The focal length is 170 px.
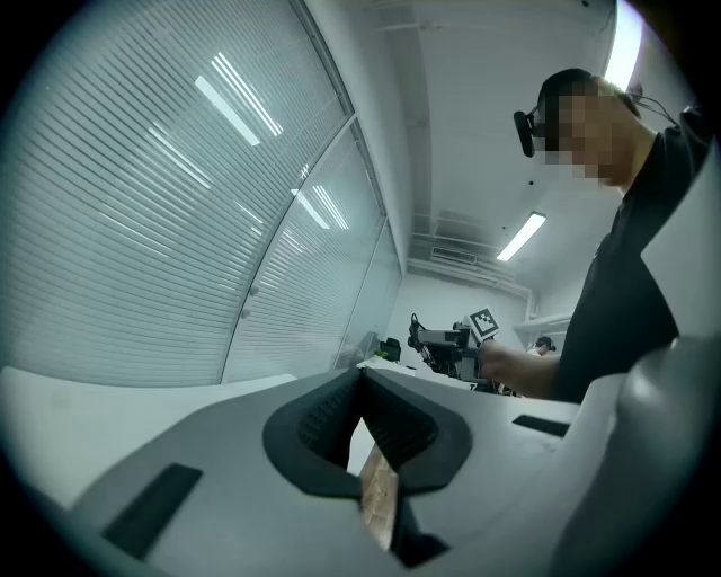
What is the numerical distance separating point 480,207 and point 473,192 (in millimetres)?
358

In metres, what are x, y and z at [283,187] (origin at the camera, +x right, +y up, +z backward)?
(-0.359, 0.461, -0.665)

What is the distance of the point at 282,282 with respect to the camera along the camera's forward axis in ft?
2.666

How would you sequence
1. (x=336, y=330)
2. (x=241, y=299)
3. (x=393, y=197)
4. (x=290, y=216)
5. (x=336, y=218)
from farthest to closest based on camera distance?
(x=393, y=197), (x=336, y=330), (x=336, y=218), (x=290, y=216), (x=241, y=299)

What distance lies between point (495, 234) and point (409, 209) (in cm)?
180.4

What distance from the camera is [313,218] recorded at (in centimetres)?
90.4

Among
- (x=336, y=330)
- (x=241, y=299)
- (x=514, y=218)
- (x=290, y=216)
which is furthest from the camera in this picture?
(x=514, y=218)

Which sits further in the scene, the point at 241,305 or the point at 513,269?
the point at 513,269

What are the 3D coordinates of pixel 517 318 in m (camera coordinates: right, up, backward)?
(3.653, -0.696, -3.148)

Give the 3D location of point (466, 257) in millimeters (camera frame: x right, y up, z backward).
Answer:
(2139, 643, -3131)

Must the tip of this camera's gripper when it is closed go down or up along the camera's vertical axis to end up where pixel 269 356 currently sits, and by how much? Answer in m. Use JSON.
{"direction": "down", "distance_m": 0.318}

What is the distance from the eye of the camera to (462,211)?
2.552 meters

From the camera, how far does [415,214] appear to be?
3012 mm

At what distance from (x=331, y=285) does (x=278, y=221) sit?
63.4 centimetres

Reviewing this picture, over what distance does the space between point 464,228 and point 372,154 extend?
2.547 metres

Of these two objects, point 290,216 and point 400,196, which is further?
point 400,196

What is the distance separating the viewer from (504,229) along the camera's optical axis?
98.18 inches

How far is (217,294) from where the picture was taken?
0.520 metres

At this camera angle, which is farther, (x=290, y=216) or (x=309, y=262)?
(x=309, y=262)

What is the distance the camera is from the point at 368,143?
1.098 m

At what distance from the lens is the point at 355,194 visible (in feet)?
4.012

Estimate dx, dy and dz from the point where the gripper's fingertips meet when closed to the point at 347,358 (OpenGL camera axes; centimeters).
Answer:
(-17.7, -74.8, -174.1)

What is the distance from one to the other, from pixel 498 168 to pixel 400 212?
1518mm

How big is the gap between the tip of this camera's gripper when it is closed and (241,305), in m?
0.727

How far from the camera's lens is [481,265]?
3213 millimetres

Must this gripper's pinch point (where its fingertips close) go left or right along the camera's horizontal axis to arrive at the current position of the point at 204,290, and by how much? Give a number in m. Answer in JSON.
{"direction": "left", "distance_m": 0.559}

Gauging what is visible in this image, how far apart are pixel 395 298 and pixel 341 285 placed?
2337 mm
